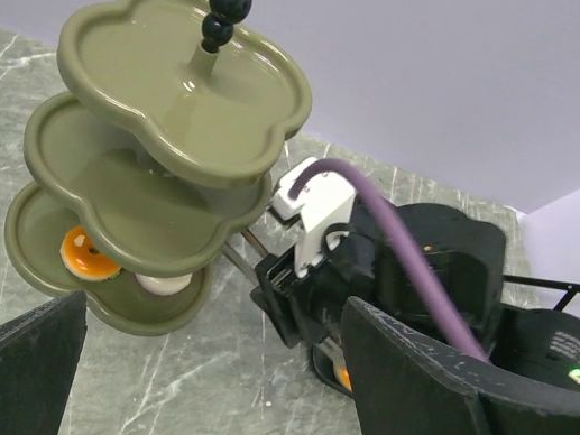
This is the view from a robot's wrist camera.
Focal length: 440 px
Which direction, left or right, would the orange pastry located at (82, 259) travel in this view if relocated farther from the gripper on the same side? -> left
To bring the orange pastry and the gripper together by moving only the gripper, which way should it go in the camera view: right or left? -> left
